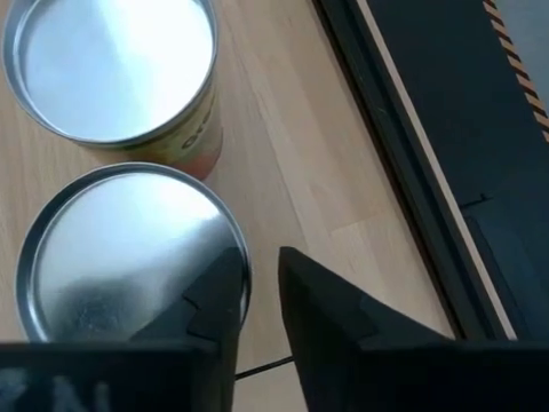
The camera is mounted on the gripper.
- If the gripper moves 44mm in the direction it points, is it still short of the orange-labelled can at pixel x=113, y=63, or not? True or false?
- False.
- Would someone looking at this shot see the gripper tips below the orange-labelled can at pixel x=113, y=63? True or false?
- True.
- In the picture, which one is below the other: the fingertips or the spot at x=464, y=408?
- The spot at x=464, y=408.
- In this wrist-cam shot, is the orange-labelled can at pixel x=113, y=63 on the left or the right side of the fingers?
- Left.
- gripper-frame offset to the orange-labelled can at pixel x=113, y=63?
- Left by 44mm, up by 57mm and forward by 20mm.
